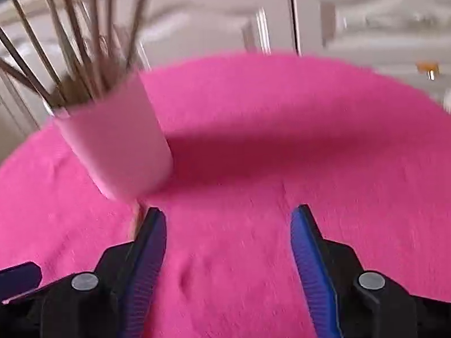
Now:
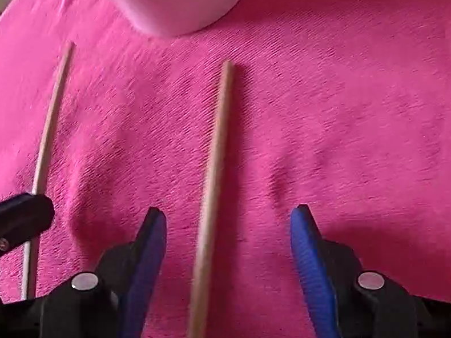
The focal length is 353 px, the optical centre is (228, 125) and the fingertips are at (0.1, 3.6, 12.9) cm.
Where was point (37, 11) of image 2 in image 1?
[32, 171]
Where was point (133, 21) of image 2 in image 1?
[102, 191]
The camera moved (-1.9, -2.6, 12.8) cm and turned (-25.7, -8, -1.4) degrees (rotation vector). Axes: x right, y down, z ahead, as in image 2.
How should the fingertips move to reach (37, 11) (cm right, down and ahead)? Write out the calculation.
In image 1: (32, 171)
Lens distortion: significant, but it mostly cancels in the depth
With the camera's turn undone = (32, 171) rotated by (25.7, 8, 1.4) degrees = (86, 6)
Disparity in x = 86 - 37 = 49 px
Pixels from centre = 86 - 228 = -142 px
Depth = (focal length × move right - pixels from centre × move ahead) / disparity = (353 × (-1.9) - (-142) × 12.8) / 49 = (-670.7 - (-1817.6)) / 49 = 1146.9 / 49 = 23.4 cm
Right of the camera ≈ -14.8 cm
Down from the camera ≈ -8.9 cm
From the fingertips = (right, down, depth) - fingertips = (-14.8, -8.9, 23.4) - (0.1, 3.6, 12.9) = (-14.9, -12.5, 10.5) cm
Between the fingers? no
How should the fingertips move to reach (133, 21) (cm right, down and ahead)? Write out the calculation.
In image 1: (102, 191)
Lens distortion: too large to triangulate
Depth ≈ 18.5 cm
Right of the camera ≈ -5.3 cm
Down from the camera ≈ -5.8 cm
From the fingertips = (right, down, depth) - fingertips = (-5.3, -5.8, 18.5) - (0.1, 3.6, 12.9) = (-5.4, -9.4, 5.6) cm
Between the fingers? no
